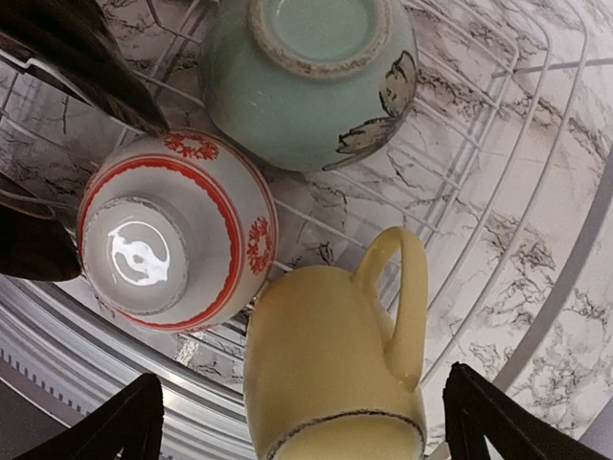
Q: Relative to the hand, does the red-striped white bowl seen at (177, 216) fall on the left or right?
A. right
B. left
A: B
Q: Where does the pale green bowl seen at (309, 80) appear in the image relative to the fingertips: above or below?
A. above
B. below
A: A
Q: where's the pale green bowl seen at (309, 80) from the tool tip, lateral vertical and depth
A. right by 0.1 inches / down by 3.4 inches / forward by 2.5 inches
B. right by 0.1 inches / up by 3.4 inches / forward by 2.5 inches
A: B
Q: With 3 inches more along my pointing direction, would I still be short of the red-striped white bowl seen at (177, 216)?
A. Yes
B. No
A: B
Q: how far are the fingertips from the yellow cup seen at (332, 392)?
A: 0.4 inches
